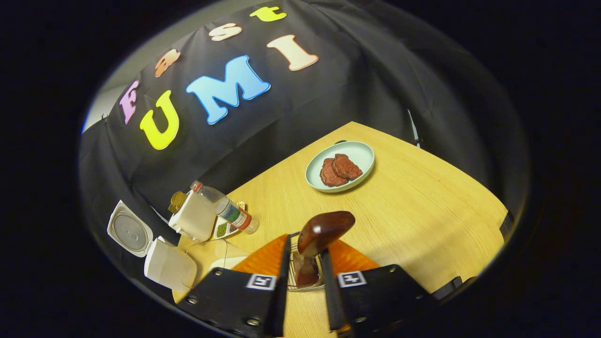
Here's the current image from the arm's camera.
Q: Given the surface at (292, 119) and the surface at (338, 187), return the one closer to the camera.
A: The surface at (338, 187).
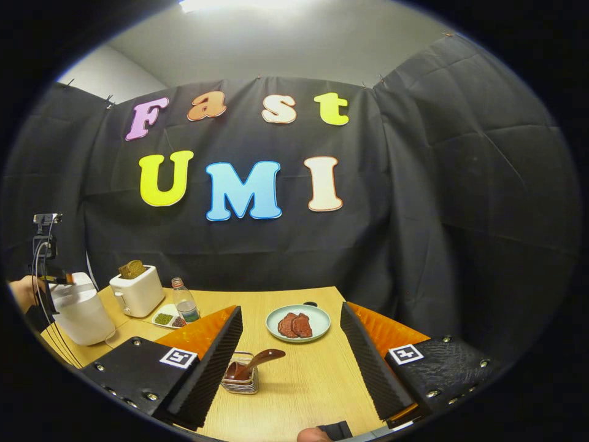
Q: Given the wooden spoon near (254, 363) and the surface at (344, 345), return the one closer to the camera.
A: The wooden spoon near (254, 363).
